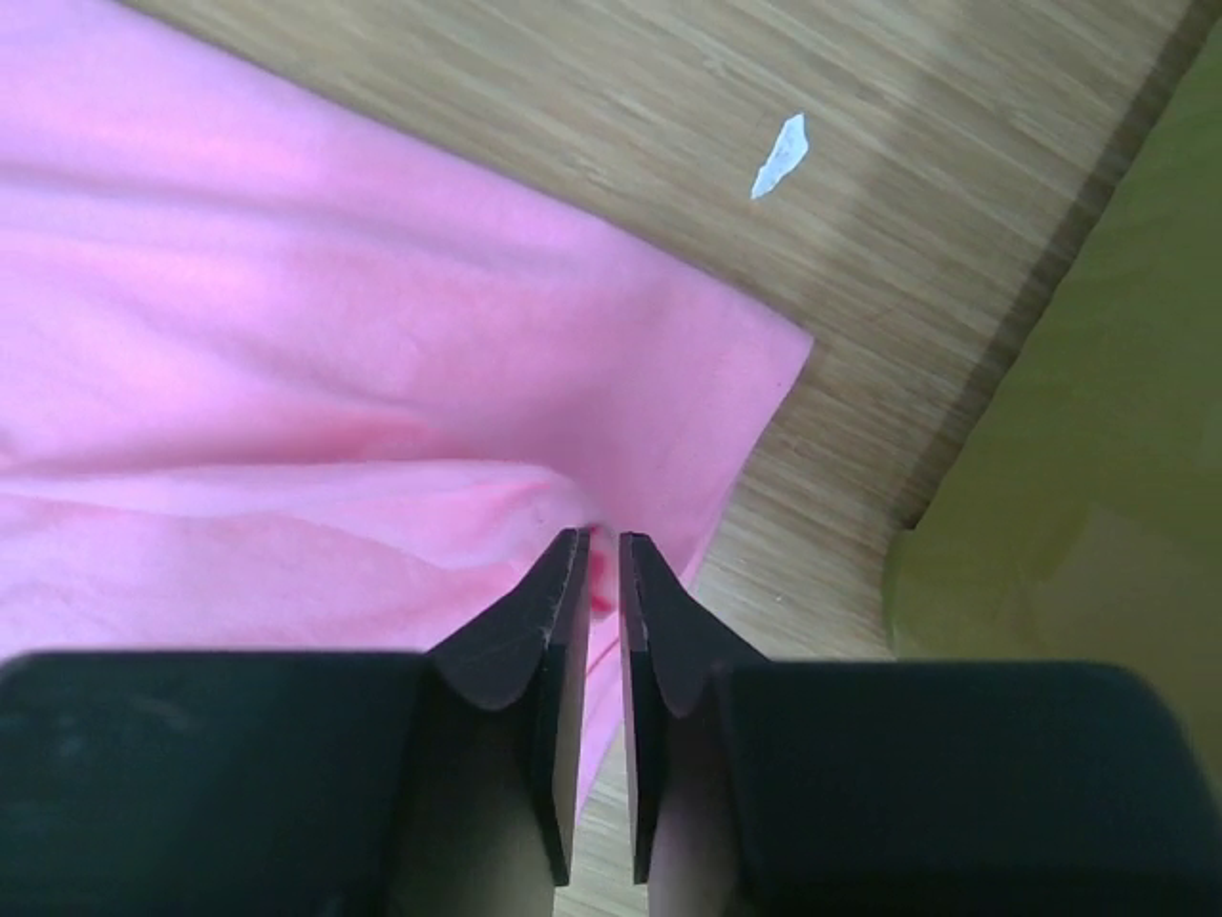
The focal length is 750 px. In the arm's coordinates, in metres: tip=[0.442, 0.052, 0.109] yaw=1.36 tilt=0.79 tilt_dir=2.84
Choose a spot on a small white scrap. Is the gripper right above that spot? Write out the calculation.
Small white scrap: pixel (791, 148)
Where the gripper would land: (578, 489)
Offset right in the picture ≈ 0.066 m
Offset up in the picture ≈ 0.108 m
Picture right, in the arm's axes = (cos(yaw), sin(yaw)) = (cos(1.36), sin(1.36)) = (0.209, 0.978)
Picture up, in the arm's axes = (-sin(yaw), cos(yaw)) = (-0.978, 0.209)
Move = offset right × picture right + offset up × picture up = 0.066 × (0.209, 0.978) + 0.108 × (-0.978, 0.209) = (-0.092, 0.087) m
Target = tip + move = (0.442, 0.052) + (-0.092, 0.087) = (0.350, 0.139) m
Distance to move = √((-0.092)² + 0.087²) = 0.127 m
Lined up (within 0.02 m)? 0.127 ≥ 0.02, so no
